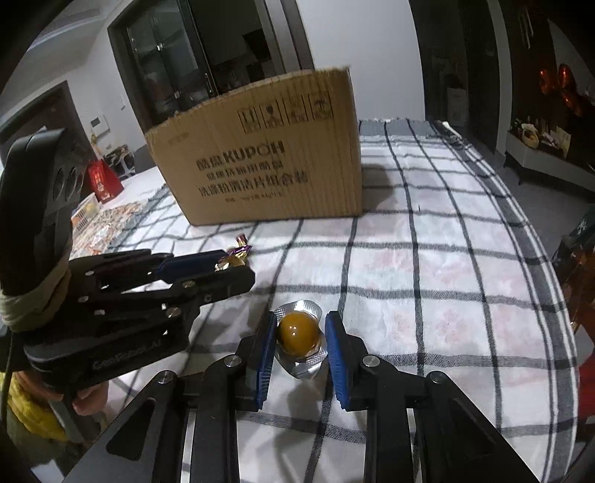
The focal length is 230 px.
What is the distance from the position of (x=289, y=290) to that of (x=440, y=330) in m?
0.125

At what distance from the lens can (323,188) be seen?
0.214 meters

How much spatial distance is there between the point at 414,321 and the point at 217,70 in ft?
13.794

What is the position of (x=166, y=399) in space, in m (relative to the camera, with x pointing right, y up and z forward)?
(-0.044, -0.047, 0.054)

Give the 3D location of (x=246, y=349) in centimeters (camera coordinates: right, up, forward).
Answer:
(-2.3, -3.9, 8.9)

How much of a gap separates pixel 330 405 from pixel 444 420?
9.2 centimetres

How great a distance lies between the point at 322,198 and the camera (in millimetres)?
225

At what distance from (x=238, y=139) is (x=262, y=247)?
113mm

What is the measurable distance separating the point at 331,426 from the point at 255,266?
0.156m

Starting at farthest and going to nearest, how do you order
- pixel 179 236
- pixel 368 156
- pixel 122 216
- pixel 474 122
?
pixel 474 122 > pixel 122 216 > pixel 368 156 > pixel 179 236

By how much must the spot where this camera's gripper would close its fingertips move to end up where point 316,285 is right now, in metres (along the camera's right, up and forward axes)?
(0.012, 0.012, 0.059)

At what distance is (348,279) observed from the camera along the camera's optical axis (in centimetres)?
18.5

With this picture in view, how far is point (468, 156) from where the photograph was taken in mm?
288

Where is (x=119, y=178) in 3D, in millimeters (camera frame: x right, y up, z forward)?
(-1758, 754, 1617)

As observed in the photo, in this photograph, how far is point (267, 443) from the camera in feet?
0.355

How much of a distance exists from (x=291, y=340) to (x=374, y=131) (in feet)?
1.550

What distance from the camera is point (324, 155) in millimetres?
187

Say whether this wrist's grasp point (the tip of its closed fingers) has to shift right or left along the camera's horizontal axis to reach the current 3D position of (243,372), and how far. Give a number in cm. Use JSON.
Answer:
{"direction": "left", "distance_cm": 2.3}

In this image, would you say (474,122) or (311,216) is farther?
(474,122)

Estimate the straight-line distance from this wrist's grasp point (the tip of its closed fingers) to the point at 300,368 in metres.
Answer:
0.029

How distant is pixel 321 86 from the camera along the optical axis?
140 millimetres

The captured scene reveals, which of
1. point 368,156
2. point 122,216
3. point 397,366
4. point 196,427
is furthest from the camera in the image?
point 122,216

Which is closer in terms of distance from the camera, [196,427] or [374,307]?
[196,427]

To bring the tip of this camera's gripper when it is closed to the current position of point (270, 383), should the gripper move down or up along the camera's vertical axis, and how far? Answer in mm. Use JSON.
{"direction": "down", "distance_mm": 50}

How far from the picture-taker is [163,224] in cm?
34.4

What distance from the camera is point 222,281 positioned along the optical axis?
0.420 feet

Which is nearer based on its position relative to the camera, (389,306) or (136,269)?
(136,269)
